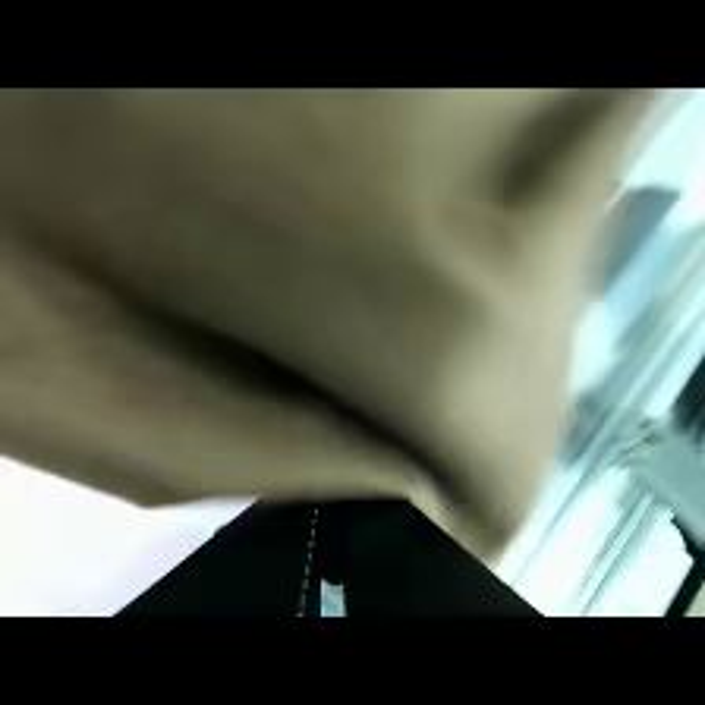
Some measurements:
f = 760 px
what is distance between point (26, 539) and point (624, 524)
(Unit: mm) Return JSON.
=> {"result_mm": 445}
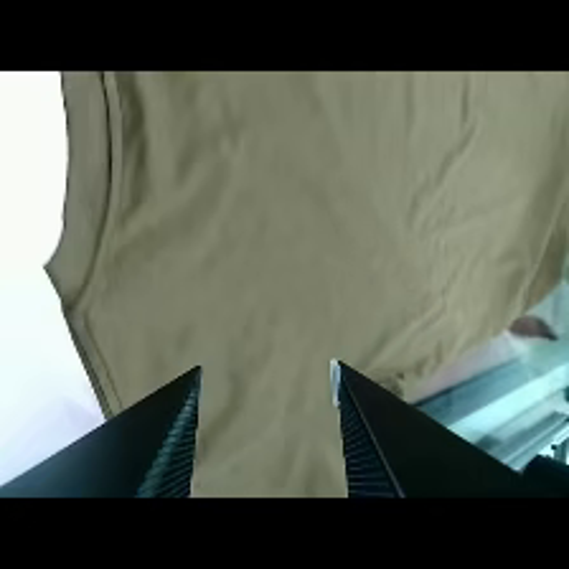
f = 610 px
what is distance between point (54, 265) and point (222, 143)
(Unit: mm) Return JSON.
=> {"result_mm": 124}
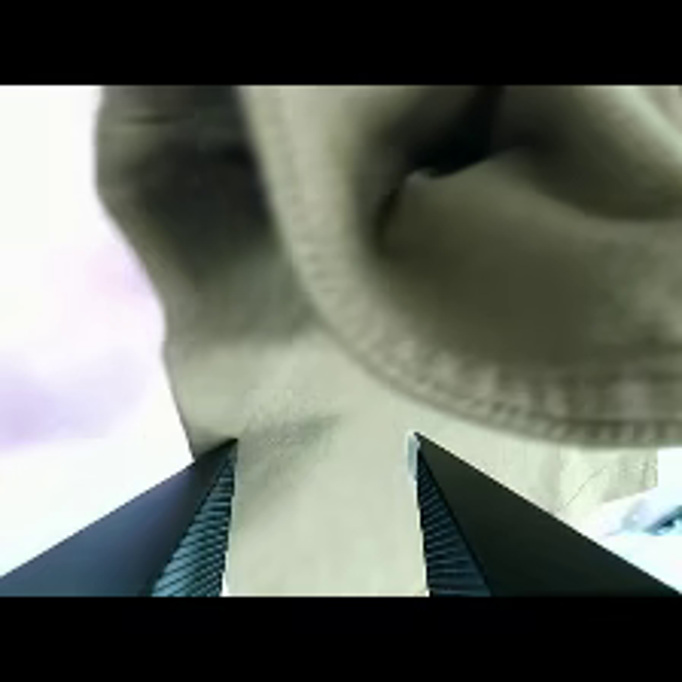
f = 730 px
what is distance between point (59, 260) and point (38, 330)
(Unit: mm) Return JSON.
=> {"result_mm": 15}
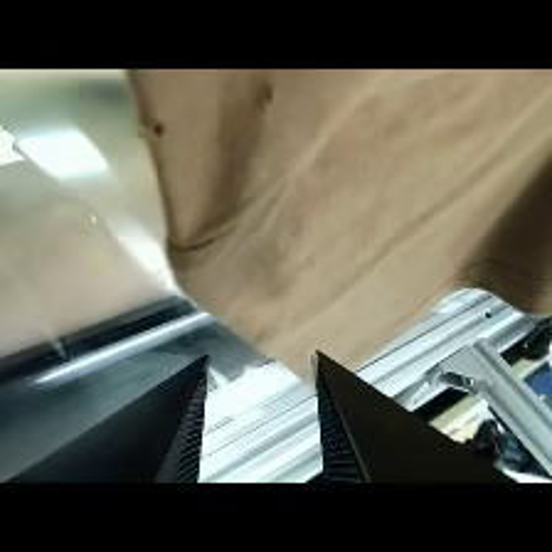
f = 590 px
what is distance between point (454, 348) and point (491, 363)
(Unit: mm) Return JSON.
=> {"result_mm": 30}
